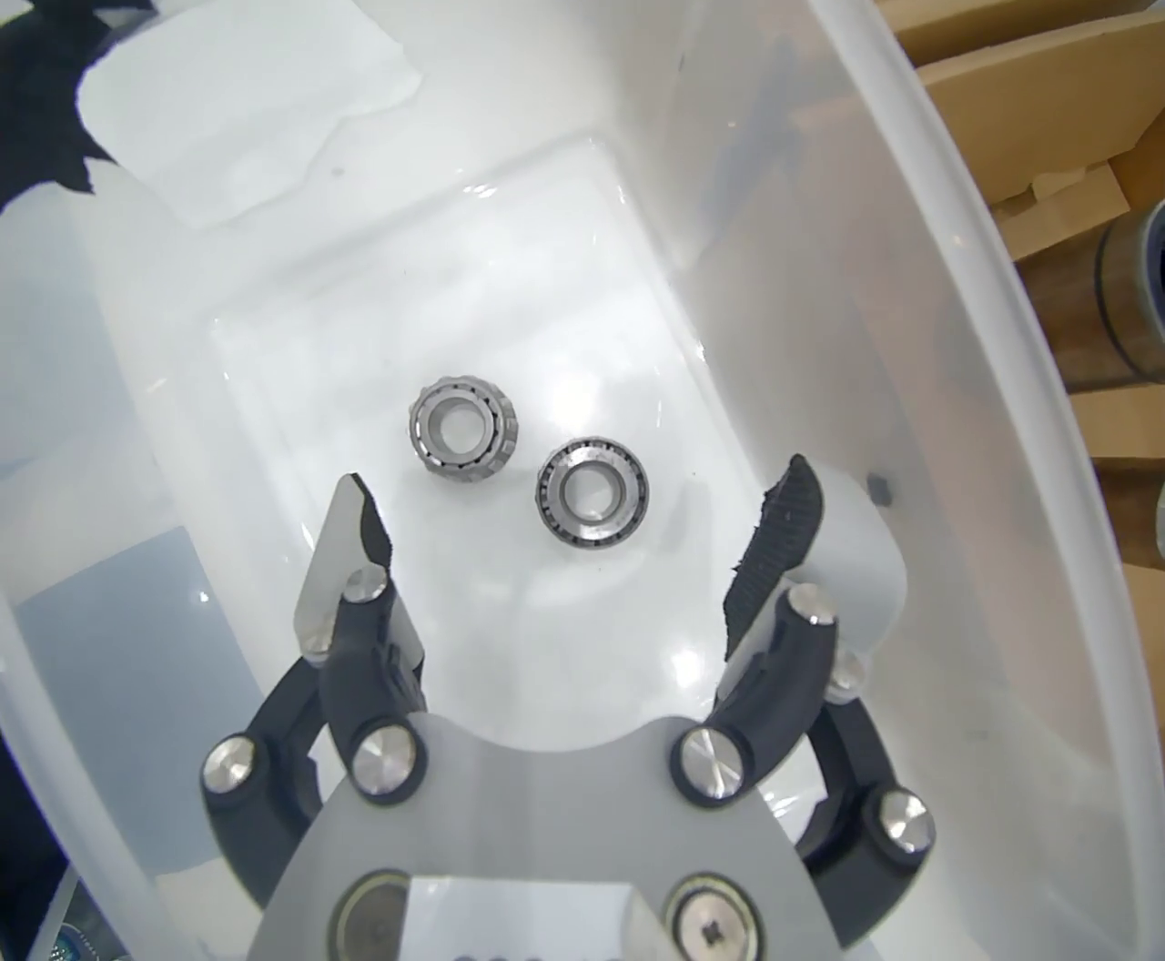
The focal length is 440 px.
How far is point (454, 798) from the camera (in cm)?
5.4
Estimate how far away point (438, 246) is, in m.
0.163
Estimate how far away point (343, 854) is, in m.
0.049
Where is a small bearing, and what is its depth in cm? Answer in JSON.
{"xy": [462, 425], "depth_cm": 15.5}
